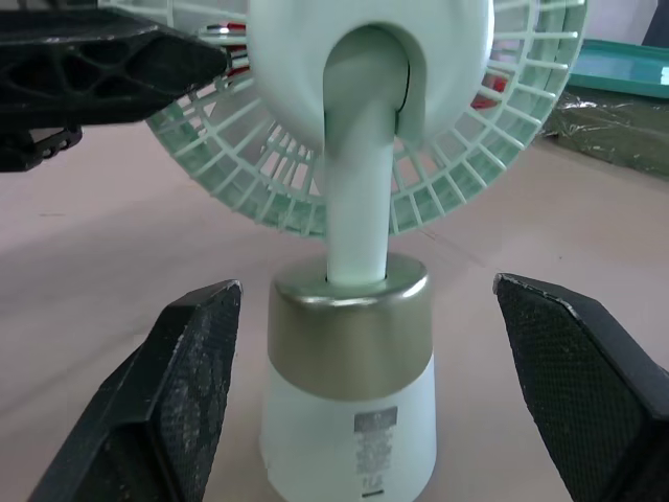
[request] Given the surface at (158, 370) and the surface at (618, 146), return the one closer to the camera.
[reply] the surface at (158, 370)
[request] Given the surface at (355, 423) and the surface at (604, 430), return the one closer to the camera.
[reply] the surface at (604, 430)
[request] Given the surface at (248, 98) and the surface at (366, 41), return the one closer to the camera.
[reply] the surface at (366, 41)
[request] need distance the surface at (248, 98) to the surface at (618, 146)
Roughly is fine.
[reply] 365 millimeters
